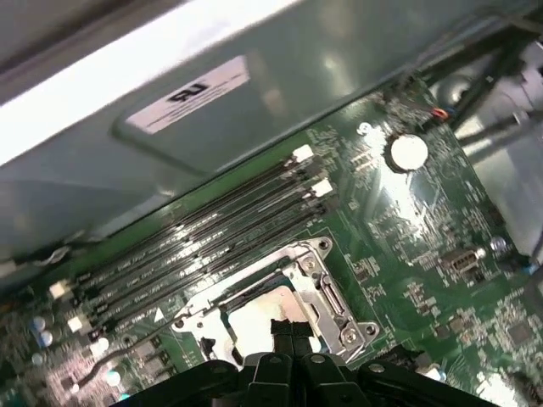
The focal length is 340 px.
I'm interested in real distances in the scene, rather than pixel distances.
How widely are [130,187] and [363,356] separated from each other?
156 mm

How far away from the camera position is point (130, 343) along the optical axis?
194 millimetres

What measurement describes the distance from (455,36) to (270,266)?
160 millimetres

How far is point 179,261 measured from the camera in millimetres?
192

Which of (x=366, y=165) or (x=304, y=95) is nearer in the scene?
(x=304, y=95)

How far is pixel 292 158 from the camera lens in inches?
7.07

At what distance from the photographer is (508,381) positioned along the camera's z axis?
19.3 cm

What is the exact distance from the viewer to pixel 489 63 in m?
0.202

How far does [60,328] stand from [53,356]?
17 millimetres

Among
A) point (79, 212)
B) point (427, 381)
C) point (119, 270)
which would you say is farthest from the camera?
point (119, 270)

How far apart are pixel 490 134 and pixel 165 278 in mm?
217

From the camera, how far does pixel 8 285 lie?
17.6cm

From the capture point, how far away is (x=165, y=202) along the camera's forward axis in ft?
0.628

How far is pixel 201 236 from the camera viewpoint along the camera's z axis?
192 mm

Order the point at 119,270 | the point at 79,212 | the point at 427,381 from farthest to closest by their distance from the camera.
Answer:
the point at 119,270, the point at 79,212, the point at 427,381

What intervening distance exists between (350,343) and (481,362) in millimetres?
79

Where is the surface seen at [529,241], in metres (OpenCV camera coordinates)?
(0.160, 0.021, 0.205)

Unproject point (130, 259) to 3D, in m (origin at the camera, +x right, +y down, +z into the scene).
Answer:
(-0.081, 0.030, 0.192)

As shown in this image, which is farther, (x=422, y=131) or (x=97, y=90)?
(x=422, y=131)

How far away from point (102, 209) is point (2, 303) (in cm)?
11.4

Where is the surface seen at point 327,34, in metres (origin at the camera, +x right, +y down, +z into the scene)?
(0.015, -0.047, 0.089)

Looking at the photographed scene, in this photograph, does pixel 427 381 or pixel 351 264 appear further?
pixel 351 264

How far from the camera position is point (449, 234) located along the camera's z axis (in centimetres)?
19.2
